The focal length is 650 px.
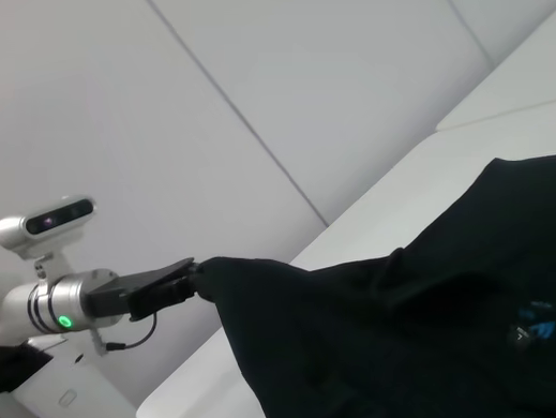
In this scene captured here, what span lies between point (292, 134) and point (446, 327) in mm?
593

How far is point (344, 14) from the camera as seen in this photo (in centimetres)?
102.7

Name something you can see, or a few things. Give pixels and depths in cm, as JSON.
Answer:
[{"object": "shirt", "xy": [427, 347], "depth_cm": 45.5}, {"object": "green light", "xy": [63, 319], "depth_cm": 65.1}]

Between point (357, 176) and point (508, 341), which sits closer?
point (508, 341)

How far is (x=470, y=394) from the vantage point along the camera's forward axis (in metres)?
0.392

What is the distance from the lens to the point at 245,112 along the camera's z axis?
0.994 meters

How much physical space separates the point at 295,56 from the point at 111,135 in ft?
0.993

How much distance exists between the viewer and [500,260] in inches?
19.45

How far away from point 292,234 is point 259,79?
24.3 cm

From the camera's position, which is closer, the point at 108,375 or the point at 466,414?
the point at 466,414

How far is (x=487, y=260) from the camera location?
50.4cm

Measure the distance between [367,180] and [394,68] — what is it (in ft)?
0.612

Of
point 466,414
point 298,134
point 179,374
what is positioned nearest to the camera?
point 466,414

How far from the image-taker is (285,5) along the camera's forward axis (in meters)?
1.003

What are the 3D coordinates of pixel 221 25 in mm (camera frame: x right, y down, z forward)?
(-84, -274, 980)

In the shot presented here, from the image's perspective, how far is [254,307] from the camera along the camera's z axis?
50.7 cm

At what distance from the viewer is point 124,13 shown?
943 mm

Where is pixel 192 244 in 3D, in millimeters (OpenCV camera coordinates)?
(-128, 54, 972)
